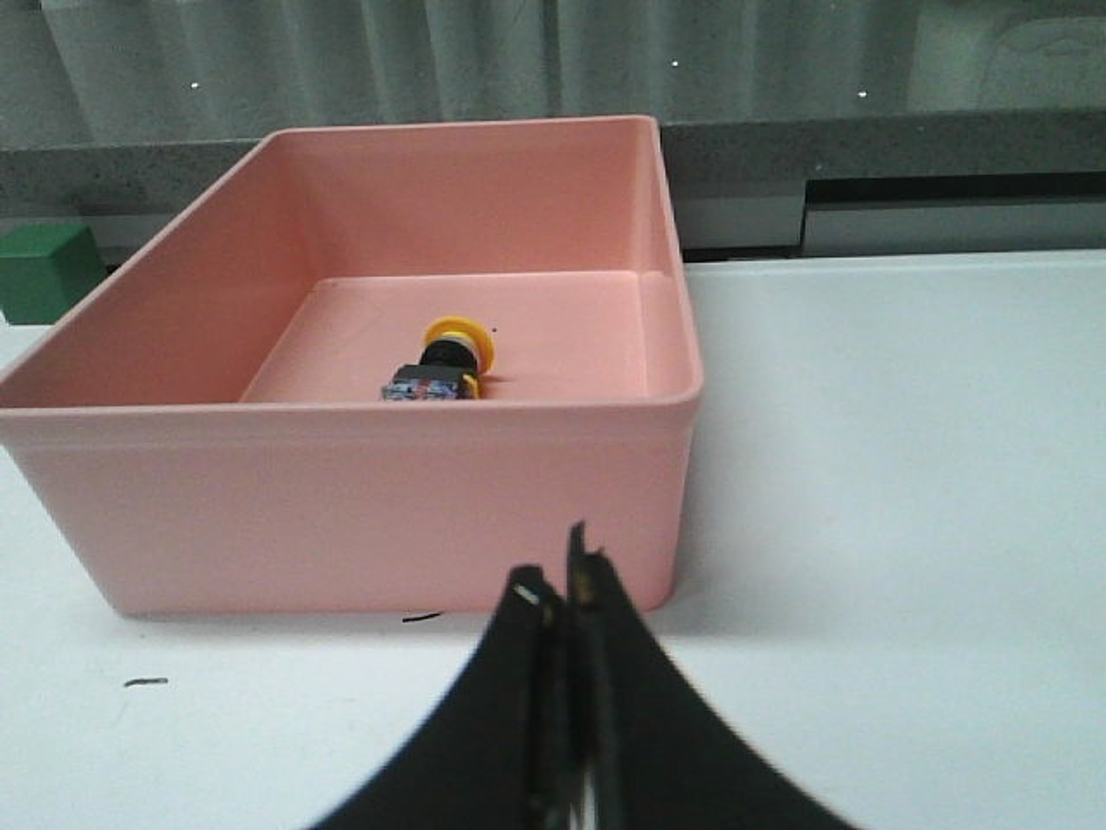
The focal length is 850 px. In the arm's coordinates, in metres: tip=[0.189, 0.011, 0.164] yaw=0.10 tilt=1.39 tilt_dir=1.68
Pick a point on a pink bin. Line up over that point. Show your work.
Pink bin: pixel (344, 469)
Going straight down, the gripper lands: below the picture
Error right in the picture ≈ -0.076 m
Error up in the picture ≈ 0.144 m
Picture right, in the arm's axes = (cos(yaw), sin(yaw)) = (cos(0.10), sin(0.10)) = (0.995, 0.100)
Picture up, in the arm's axes = (-sin(yaw), cos(yaw)) = (-0.100, 0.995)
Move = error right * picture right + error up * picture up = -0.076 * (0.995, 0.100) + 0.144 * (-0.100, 0.995) = (-0.090, 0.136) m
New position = tip + move = (0.189, 0.011) + (-0.090, 0.136) = (0.099, 0.147) m
Length of the move = sqrt((-0.090)^2 + 0.136^2) = 0.163 m
Lined up already (within 0.02 m)? 0.163 >= 0.02, so no
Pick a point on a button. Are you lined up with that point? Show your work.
Button: pixel (443, 360)
Going straight down, the gripper lands: below the picture
Error right in the picture ≈ -0.064 m
Error up in the picture ≈ 0.289 m
Picture right, in the arm's axes = (cos(yaw), sin(yaw)) = (cos(0.10), sin(0.10)) = (0.995, 0.100)
Picture up, in the arm's axes = (-sin(yaw), cos(yaw)) = (-0.100, 0.995)
Move = error right * picture right + error up * picture up = -0.064 * (0.995, 0.100) + 0.289 * (-0.100, 0.995) = (-0.093, 0.281) m
New position = tip + move = (0.189, 0.011) + (-0.093, 0.281) = (0.096, 0.292) m
Length of the move = sqrt((-0.093)^2 + 0.281^2) = 0.296 m
Lined up (within 0.02 m)? 0.296 >= 0.02, so no
